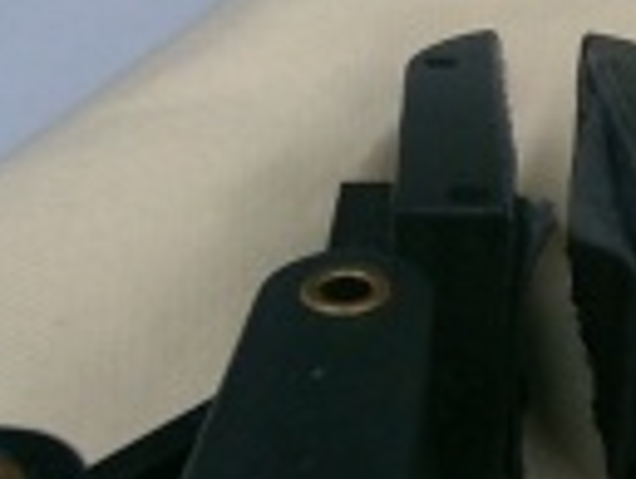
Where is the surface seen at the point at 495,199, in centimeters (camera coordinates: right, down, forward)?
(1.3, -0.3, 7.9)

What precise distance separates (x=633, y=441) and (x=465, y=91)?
33 millimetres

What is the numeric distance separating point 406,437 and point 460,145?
32mm

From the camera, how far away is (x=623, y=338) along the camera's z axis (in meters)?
0.08

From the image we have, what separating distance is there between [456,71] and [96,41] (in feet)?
0.38

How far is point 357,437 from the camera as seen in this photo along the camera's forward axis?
62 millimetres

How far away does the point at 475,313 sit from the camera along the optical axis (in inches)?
3.16

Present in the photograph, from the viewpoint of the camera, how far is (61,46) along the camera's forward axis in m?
0.20

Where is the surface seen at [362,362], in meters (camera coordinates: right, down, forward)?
(0.003, 0.008, 0.068)

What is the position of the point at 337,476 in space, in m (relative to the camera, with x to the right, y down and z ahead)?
(0.001, 0.013, 0.060)

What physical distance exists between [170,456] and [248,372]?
0.033 ft

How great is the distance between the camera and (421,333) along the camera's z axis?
0.230ft

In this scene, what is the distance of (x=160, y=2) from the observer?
0.20m

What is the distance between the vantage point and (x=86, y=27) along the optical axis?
0.20 m

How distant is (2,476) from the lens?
0.216ft

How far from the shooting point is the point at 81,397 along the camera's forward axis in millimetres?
107
